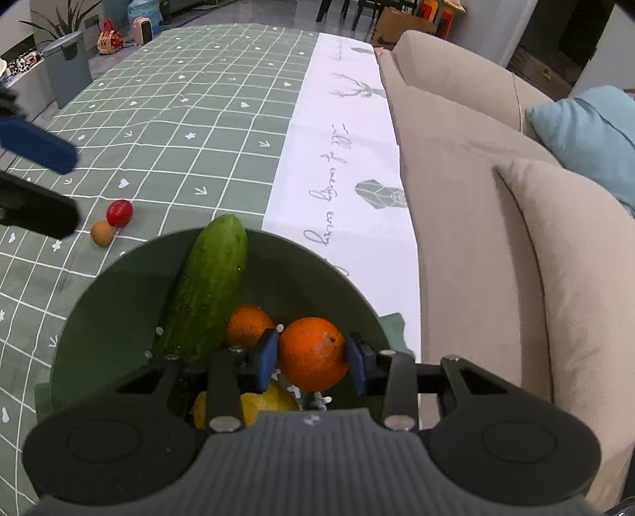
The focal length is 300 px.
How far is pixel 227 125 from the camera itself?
0.355 m

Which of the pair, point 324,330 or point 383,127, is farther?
point 383,127

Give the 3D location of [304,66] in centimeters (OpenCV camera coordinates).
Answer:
(-2.0, -40.5, 49.9)

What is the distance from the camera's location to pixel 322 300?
188 mm

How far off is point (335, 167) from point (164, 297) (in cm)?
24.5

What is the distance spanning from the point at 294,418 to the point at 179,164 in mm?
331

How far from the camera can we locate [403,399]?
0.068 m

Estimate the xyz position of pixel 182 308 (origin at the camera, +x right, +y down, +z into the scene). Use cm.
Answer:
(-7.3, 2.2, 15.2)

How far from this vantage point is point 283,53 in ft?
1.732

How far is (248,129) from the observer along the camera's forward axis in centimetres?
35.6

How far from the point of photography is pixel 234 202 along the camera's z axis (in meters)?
0.290

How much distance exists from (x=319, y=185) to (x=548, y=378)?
0.344m

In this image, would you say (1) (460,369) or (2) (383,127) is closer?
(1) (460,369)

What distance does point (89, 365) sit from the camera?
13.7 cm

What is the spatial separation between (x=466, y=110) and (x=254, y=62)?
1.516 feet

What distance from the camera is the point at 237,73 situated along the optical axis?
1.463 ft

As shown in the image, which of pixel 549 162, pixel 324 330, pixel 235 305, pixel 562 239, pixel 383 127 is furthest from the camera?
pixel 549 162

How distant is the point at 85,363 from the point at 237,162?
26.4 cm

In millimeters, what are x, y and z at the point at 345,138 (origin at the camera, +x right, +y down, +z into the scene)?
(42, -175, 377)

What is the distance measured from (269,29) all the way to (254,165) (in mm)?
618

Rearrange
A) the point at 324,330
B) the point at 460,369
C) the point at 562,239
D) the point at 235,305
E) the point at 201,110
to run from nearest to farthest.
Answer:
the point at 460,369 → the point at 324,330 → the point at 235,305 → the point at 562,239 → the point at 201,110

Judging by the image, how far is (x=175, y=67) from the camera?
0.448 metres

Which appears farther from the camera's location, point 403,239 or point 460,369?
point 403,239
